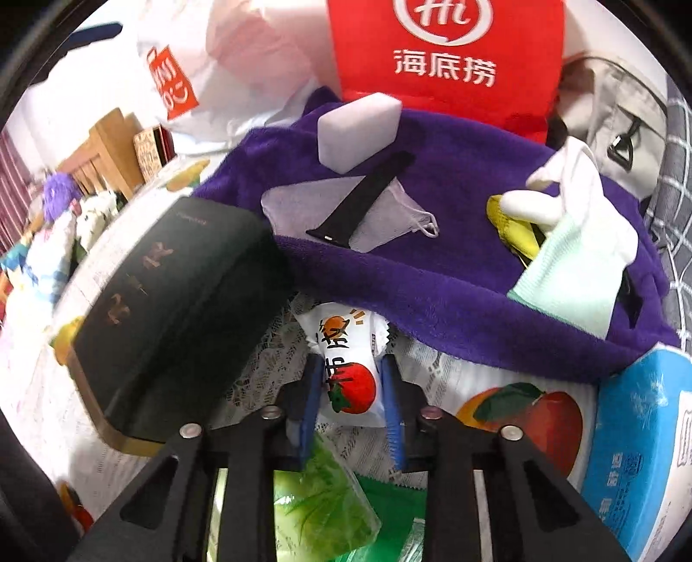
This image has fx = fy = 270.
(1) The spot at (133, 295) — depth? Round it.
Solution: 9 centimetres
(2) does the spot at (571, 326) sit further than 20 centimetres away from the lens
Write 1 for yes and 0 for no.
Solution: 0
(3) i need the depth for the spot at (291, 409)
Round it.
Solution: 8 centimetres
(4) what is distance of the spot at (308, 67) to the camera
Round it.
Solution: 22 centimetres
